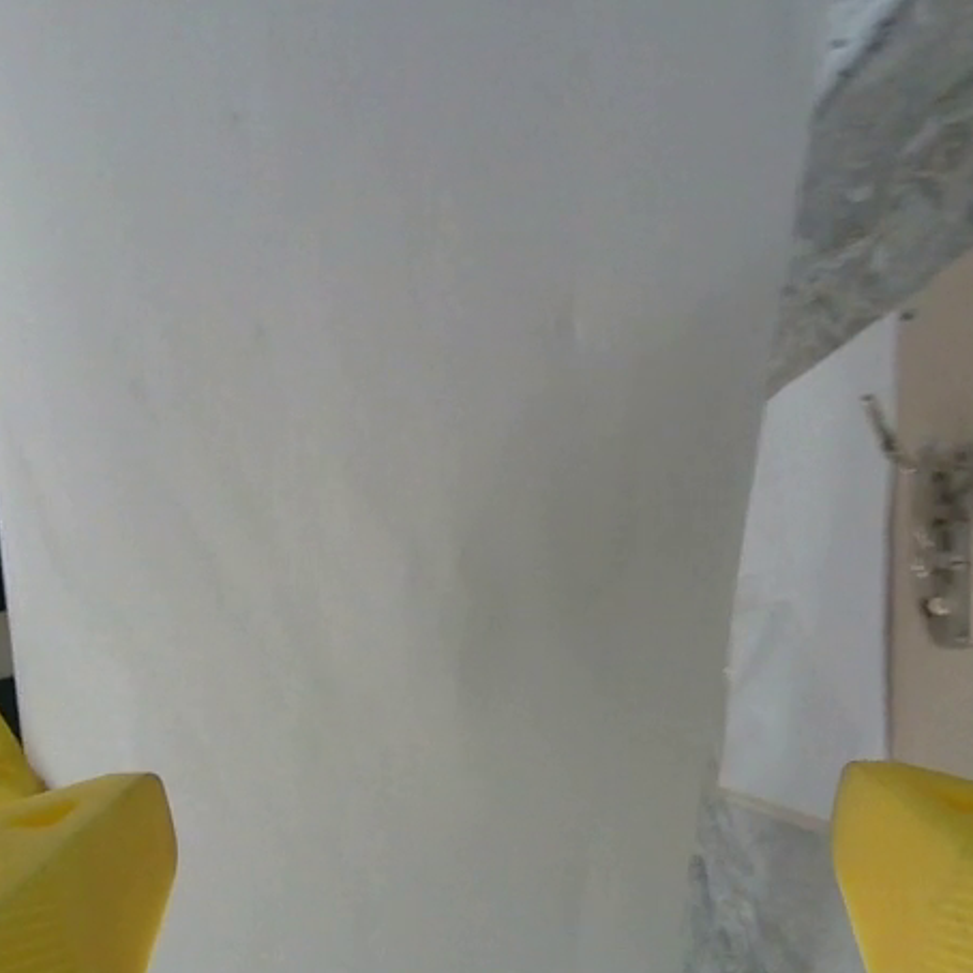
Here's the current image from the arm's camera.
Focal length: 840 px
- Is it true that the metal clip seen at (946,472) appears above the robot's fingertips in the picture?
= yes
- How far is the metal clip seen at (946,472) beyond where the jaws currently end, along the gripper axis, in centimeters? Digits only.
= 31.3
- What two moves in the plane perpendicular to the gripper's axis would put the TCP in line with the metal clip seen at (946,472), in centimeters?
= right: 22.9; down: 9.9
